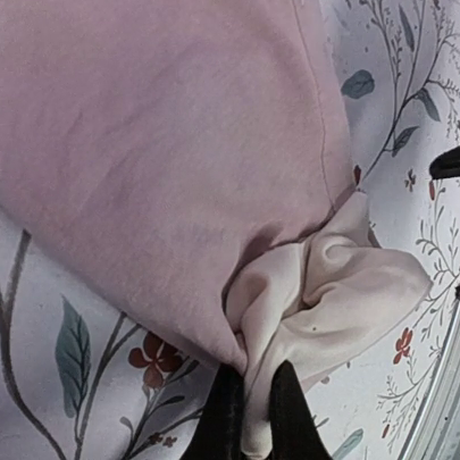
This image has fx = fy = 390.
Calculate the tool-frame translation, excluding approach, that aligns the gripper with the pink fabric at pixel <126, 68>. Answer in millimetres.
28 mm to the left / 76 mm up
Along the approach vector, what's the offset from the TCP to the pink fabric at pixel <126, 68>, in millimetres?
17 mm
